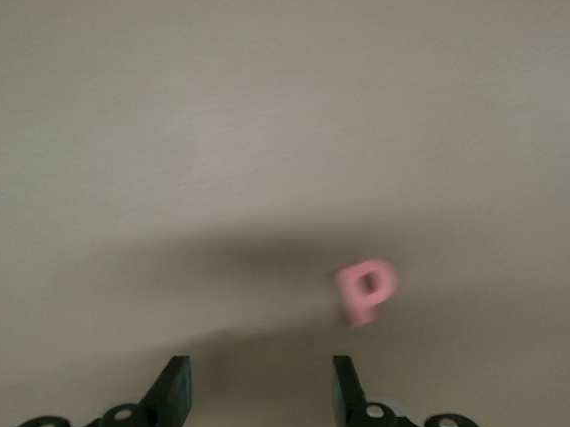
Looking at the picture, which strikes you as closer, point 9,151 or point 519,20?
point 9,151

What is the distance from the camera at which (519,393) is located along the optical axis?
222 millimetres

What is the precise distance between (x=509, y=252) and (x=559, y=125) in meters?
0.077

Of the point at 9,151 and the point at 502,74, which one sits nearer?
the point at 9,151

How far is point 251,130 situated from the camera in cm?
20.5

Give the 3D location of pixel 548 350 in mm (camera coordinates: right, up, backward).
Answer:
(154, -80, -223)

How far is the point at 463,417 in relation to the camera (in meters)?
0.104

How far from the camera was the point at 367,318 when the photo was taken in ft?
0.691

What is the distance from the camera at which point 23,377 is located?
7.81 inches

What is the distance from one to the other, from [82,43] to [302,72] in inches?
4.41

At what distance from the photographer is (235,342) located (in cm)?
20.8

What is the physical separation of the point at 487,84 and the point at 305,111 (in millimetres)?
102

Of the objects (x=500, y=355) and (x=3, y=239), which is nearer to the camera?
(x=3, y=239)

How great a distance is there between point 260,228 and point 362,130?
0.076 meters

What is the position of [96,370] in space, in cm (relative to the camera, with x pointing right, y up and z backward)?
(-10.0, -8.3, -20.1)

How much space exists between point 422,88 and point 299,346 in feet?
0.511

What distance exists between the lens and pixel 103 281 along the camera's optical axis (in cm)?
20.1

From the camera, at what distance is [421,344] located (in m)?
0.216

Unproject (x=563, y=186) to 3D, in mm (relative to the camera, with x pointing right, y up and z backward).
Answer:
(159, 15, -221)

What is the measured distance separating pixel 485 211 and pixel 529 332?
76 millimetres

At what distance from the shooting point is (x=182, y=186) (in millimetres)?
203
